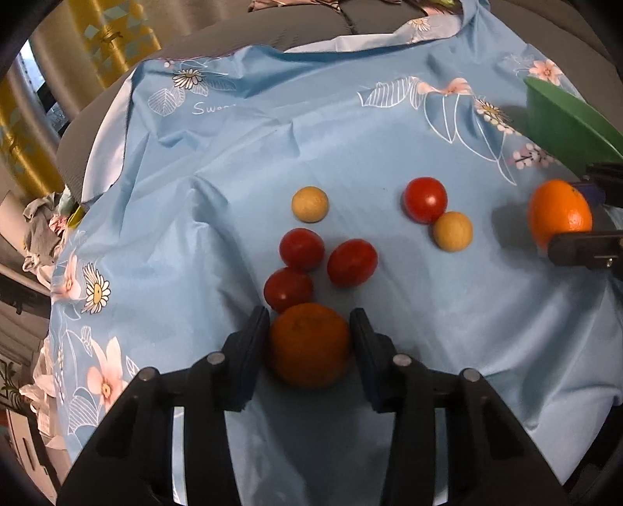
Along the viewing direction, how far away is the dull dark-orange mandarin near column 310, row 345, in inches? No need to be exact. ~4 inches.
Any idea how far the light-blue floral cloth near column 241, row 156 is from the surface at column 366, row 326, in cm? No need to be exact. ~18 centimeters.
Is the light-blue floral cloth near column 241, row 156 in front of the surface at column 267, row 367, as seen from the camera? No.
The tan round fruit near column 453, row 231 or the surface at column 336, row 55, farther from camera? The surface at column 336, row 55.
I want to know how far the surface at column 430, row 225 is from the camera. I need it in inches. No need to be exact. ~6 inches.
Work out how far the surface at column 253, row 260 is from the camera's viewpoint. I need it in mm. ~164 millimeters.
